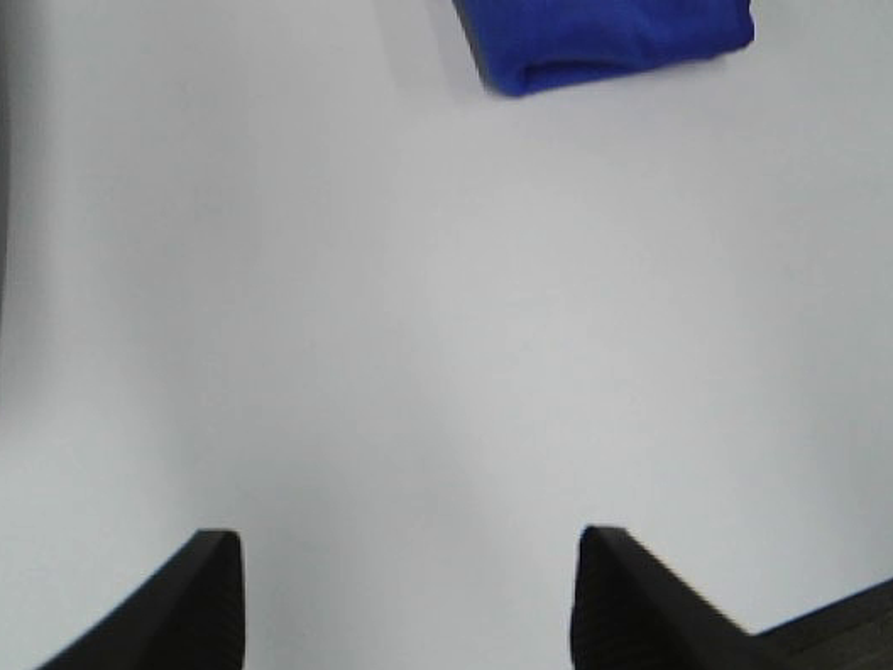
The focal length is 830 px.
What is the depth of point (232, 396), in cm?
42.5
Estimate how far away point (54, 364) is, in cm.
41.5
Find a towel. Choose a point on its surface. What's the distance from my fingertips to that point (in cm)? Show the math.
Where the fingertips would meet: pixel (407, 588), depth ≈ 12.1 cm
Towel: pixel (533, 46), depth ≈ 45.2 cm
Ahead = object depth − fingertip depth = 45.2 − 12.1 = 33.1 cm
Right of the fingertips ≈ 6.8 cm
Down from the fingertips ≈ -20.5 cm
Straight-line distance = √(ahead² + right² + down²) = √(33.1² + 6.8² + (-20.5)²) = 39.5 cm
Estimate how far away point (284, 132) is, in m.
0.462
